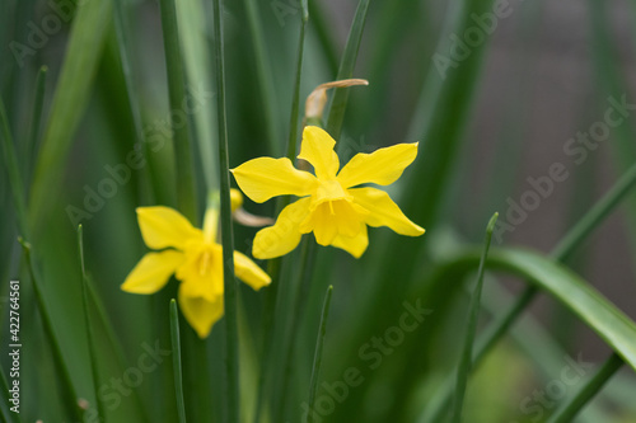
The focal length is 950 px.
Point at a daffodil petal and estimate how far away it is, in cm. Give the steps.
Pixel: (272, 179)
Edges: (234, 175), (317, 183)
Apparent size = √((317 − 234)² + (183 − 175)²) = 83 px
Physical size ≈ 2.3 cm
Distance = focal length × physical size ÷ apparent size = 950 × 2.3 ÷ 83 = 26.3 cm
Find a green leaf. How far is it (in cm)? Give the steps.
Pixel: (472, 328)
Edges: (454, 422), (495, 214)
Apparent size = √((495 − 454)² + (422 − 214)²) = 212 px
Physical size ≈ 6.2 cm
Distance = focal length × physical size ÷ apparent size = 950 × 6.2 ÷ 212 = 27.8 cm
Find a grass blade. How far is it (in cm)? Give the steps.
Pixel: (90, 329)
Edges: (78, 228), (103, 421)
Apparent size = √((103 − 78)² + (421 − 228)²) = 195 px
Physical size ≈ 5.5 cm
Distance = focal length × physical size ÷ apparent size = 950 × 5.5 ÷ 195 = 26.8 cm
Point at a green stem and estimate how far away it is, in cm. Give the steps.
Pixel: (281, 203)
Edges: (258, 421), (304, 1)
Apparent size = √((304 − 258)² + (421 − 1)²) = 423 px
Physical size ≈ 12.6 cm
Distance = focal length × physical size ÷ apparent size = 950 × 12.6 ÷ 423 = 28.3 cm
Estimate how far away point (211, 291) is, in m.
0.31
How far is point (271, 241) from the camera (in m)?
0.27
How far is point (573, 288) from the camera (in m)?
0.32
